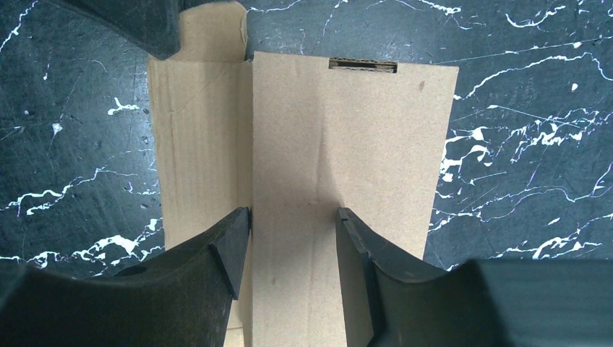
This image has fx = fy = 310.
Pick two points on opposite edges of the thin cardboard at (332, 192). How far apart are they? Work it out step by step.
Real size: about 15.0 cm
Edge pixels: (157, 160), (429, 211)
Size in the image = sqrt((429 - 157)^2 + (211 - 160)^2) = 277 px
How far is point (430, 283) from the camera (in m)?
0.043
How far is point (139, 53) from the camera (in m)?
0.158
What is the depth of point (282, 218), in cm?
14.6
